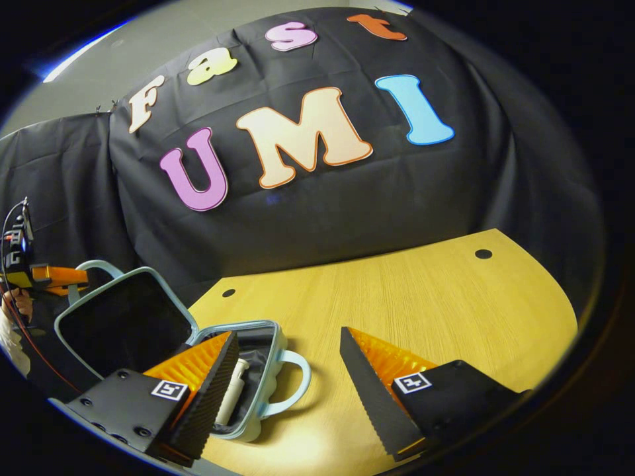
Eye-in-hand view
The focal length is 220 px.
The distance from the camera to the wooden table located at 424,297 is 0.44 m.
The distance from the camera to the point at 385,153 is 0.57 m.
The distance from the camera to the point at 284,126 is 0.58 m.
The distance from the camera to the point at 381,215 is 0.65 m.
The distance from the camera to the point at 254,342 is 0.39 m.
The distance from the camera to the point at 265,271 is 0.80 m.
